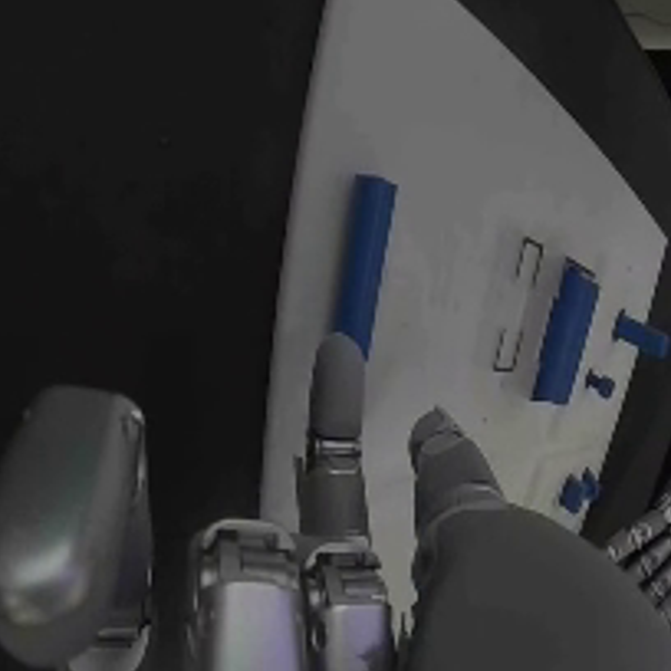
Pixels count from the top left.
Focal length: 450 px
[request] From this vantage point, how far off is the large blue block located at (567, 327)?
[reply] The large blue block located at (567, 327) sits about 21.7 cm away.
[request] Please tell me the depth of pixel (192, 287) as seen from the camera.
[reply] It's about 13.5 cm away.
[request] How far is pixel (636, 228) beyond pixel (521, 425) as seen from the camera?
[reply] Pixel (636, 228) is 4.0 cm farther back.
